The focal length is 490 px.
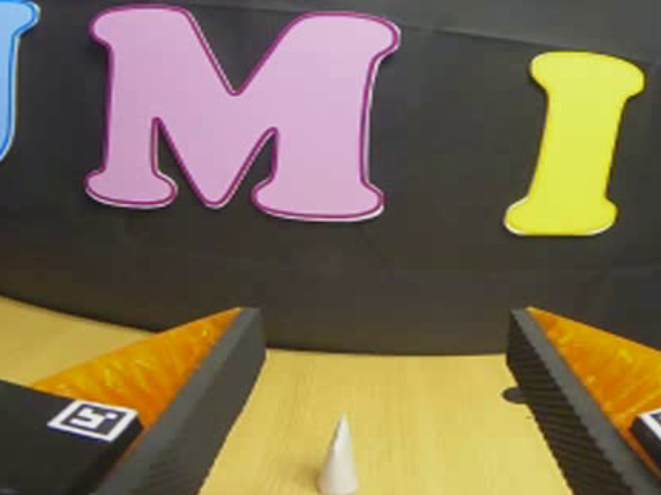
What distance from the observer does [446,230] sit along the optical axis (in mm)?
603

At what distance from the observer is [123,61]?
1.696ft

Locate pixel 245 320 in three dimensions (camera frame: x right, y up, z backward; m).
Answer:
(-0.026, -0.026, -0.147)

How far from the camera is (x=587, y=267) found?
624 millimetres

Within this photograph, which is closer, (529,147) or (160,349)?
(160,349)

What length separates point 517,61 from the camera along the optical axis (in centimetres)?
51.1

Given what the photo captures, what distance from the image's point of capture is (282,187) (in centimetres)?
58.2

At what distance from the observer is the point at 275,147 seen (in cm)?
56.1

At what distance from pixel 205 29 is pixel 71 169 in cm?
27.9

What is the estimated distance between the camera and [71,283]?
0.663m

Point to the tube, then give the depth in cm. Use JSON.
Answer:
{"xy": [336, 462], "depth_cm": 43.1}

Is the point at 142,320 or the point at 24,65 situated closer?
the point at 24,65

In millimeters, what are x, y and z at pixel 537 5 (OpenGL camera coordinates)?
(250, 324, -480)

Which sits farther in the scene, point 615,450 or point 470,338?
point 470,338

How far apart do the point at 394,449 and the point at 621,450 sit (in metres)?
0.528

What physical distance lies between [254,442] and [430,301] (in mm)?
318

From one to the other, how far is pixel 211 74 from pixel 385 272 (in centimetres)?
35.2

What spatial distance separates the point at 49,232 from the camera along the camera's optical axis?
2.042 ft
